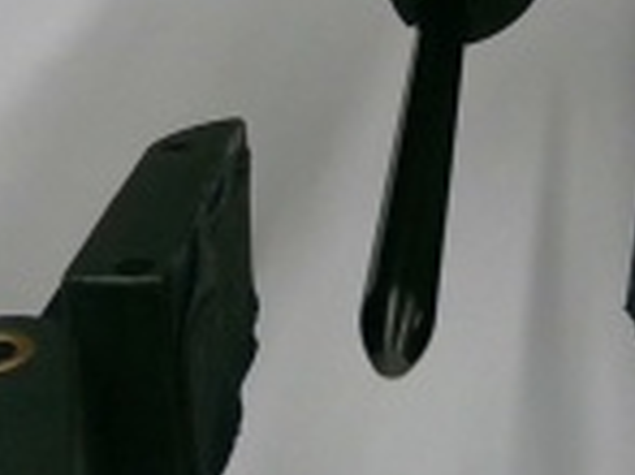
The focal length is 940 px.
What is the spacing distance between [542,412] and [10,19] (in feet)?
0.633

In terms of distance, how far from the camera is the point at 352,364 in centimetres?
21.2

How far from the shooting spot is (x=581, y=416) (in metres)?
0.210

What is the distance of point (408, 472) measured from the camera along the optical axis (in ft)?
0.636

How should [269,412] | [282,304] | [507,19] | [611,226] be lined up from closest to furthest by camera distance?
[507,19] → [269,412] → [282,304] → [611,226]

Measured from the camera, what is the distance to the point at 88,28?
0.947ft

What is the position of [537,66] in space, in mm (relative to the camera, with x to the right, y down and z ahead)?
(74, -57, 309)

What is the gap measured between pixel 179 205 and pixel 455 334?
142 millimetres

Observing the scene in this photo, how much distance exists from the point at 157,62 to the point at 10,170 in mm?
61

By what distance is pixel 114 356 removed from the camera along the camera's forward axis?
0.080m

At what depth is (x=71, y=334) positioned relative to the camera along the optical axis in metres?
0.080

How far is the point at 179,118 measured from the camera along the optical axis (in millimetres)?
264

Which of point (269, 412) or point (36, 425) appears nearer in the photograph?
point (36, 425)

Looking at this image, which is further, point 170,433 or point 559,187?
point 559,187

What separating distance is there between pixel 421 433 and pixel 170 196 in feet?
0.405

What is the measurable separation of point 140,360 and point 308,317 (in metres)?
0.141

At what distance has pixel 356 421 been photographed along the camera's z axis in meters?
0.202

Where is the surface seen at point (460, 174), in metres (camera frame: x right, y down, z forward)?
(0.041, -0.018, 0.264)

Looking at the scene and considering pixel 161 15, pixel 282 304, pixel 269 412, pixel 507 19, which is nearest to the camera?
pixel 507 19

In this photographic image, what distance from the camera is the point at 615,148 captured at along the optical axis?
283 millimetres

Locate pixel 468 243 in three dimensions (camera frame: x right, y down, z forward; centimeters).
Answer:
(4.0, 0.2, 24.5)

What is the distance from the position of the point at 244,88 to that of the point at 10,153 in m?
0.070

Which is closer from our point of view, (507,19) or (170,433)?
(170,433)
